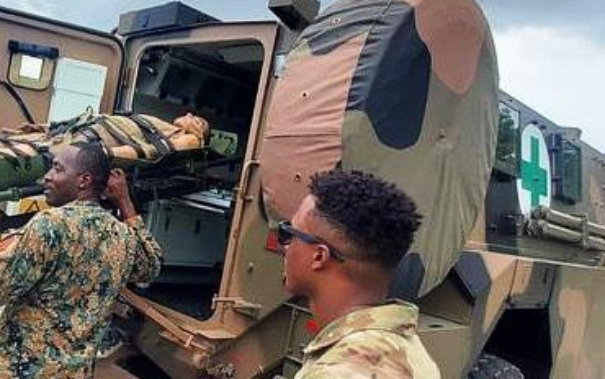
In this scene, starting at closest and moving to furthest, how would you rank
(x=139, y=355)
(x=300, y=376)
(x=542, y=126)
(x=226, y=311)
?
1. (x=300, y=376)
2. (x=226, y=311)
3. (x=139, y=355)
4. (x=542, y=126)

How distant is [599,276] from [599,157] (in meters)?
1.88

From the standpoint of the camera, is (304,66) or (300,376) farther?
(304,66)

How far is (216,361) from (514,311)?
1782mm

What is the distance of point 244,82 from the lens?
4.84 m

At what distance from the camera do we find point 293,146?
282 centimetres

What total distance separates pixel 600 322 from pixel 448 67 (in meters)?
2.38

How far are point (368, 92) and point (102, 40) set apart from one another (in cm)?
214

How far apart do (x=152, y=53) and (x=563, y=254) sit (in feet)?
9.75

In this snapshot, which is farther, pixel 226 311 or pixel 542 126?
pixel 542 126

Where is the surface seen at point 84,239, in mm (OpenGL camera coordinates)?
(-756, -173, -2504)

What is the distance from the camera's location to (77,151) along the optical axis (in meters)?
2.62

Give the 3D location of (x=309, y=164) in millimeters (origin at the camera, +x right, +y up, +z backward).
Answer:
(27, 95, -2758)

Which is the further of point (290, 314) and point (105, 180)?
point (290, 314)

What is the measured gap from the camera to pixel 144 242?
289 centimetres

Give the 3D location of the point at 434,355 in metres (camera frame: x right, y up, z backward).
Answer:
(0.53, -0.67, -2.98)

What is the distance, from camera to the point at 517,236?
4375 millimetres

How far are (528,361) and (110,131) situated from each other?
2.56 metres

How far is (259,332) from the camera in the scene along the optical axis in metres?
3.24

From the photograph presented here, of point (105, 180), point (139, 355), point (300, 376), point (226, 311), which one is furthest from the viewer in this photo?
point (139, 355)

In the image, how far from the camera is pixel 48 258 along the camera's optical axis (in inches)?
94.5

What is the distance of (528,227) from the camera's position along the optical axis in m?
4.49

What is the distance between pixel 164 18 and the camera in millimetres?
4085
